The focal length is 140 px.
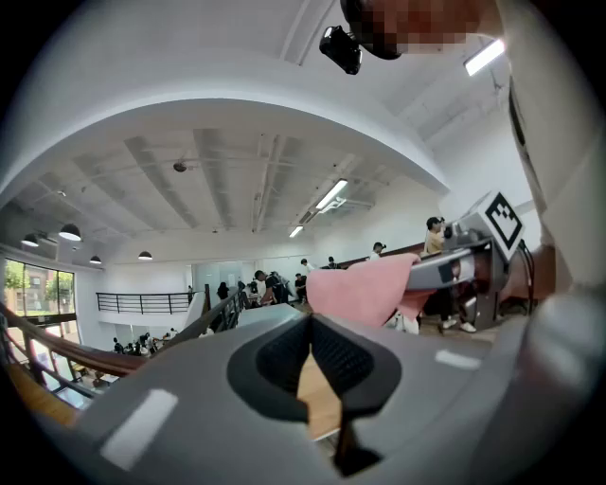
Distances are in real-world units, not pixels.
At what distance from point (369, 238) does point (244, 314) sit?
12.491 feet

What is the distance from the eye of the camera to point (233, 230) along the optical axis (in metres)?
5.948

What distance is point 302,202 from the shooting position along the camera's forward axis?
15.014 ft

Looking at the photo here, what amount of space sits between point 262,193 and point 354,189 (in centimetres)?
246.7

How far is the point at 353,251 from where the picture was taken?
478.6 centimetres

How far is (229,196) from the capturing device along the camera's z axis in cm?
373.5

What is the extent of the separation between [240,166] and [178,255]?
4895 millimetres

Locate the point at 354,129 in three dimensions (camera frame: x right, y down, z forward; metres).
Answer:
(0.355, -0.850, 0.884)

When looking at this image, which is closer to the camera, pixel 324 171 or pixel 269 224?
pixel 324 171

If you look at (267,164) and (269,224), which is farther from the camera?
(269,224)

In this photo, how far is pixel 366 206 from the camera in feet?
12.858

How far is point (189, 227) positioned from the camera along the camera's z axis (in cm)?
492.3

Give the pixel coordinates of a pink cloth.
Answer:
(359, 288)

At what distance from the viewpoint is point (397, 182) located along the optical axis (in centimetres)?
316.1

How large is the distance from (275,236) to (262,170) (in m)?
3.939

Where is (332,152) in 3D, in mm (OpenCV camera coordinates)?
(526, -1859, 2644)

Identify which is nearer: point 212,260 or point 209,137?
point 209,137

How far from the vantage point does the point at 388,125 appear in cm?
118.8
